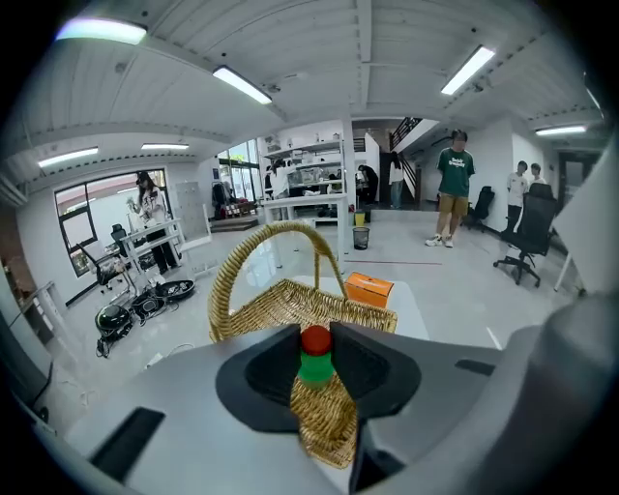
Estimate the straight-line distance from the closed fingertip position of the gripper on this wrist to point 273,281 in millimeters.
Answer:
1367

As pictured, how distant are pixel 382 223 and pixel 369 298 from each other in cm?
319.7

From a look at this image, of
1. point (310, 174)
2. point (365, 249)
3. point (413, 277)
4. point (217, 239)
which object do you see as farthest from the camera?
point (217, 239)

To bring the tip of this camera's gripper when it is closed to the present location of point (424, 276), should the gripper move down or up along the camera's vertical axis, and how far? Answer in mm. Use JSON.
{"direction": "down", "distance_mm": 192}

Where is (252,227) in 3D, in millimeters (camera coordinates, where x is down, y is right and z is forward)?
(-692, -1756, 4119)

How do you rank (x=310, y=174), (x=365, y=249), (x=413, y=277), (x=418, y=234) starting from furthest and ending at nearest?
(x=310, y=174) → (x=418, y=234) → (x=365, y=249) → (x=413, y=277)

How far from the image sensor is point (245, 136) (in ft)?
10.84

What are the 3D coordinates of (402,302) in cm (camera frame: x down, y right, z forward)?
(17.5, 30.9, 43.8)

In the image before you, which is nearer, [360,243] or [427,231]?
[360,243]

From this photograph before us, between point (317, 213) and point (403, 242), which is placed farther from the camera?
point (317, 213)

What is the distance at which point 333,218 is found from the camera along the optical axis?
124.00 inches

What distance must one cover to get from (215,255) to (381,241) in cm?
276.4

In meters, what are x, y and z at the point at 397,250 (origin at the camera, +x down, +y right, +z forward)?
(-0.001, 1.147, 1.792)

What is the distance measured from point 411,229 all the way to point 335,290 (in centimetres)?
292.6

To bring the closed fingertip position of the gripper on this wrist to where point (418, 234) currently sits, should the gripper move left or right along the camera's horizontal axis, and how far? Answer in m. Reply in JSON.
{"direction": "right", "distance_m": 1.931}

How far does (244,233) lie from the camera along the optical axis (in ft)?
11.54

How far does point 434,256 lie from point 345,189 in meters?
2.42

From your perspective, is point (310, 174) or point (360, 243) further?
point (310, 174)

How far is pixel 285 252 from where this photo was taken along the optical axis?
206.0 cm

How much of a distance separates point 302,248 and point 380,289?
5.870ft

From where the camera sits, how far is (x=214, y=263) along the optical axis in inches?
69.81

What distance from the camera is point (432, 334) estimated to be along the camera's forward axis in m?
0.67

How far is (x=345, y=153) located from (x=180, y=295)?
3.83 metres

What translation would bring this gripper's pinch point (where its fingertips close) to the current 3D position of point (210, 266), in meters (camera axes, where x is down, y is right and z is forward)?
(0.149, -1.346, 1.578)

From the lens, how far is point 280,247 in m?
2.27

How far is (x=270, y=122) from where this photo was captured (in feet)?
9.33

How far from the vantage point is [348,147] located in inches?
113.29
